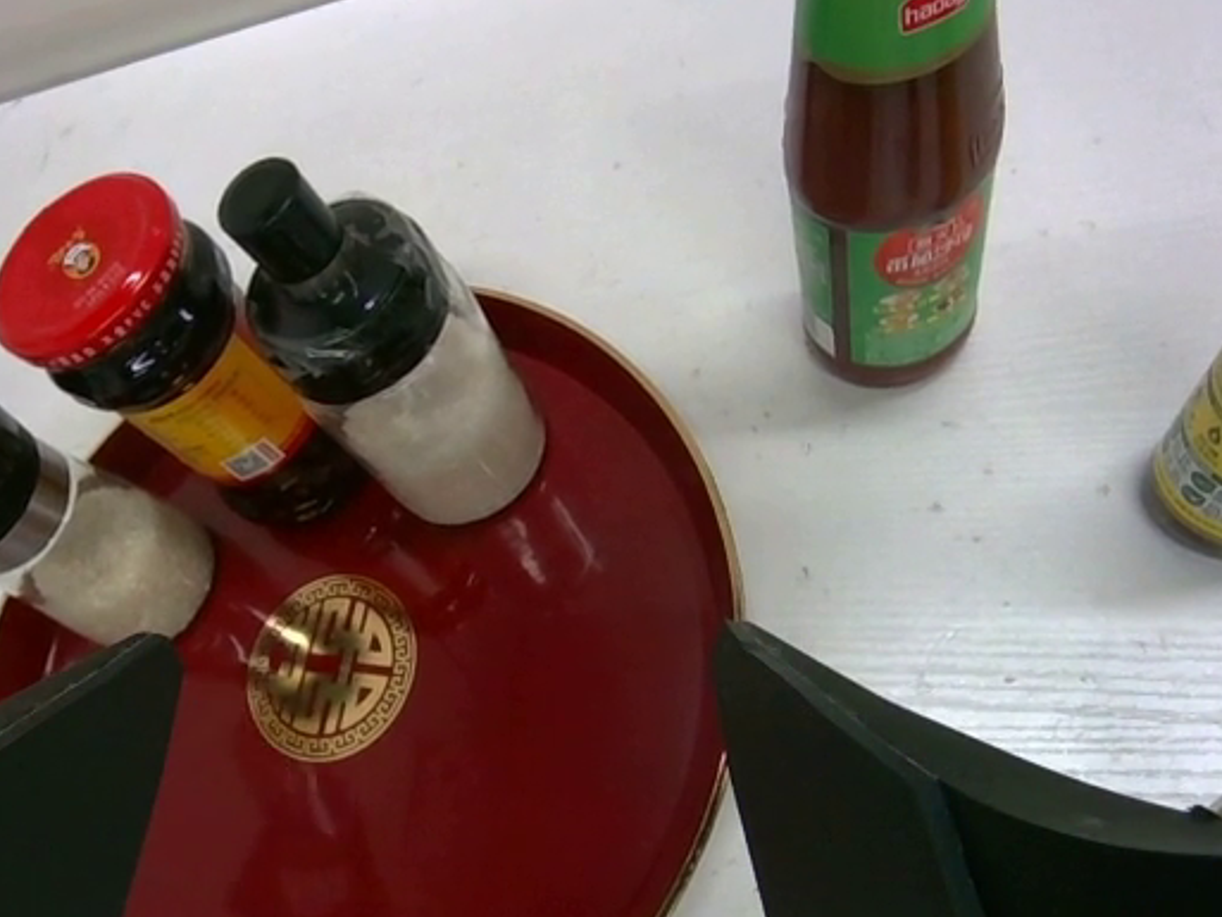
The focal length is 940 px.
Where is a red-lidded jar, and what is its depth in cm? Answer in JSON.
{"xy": [117, 294], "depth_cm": 25.7}
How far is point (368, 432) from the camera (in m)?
0.288
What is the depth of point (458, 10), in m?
0.473
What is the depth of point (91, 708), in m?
0.117
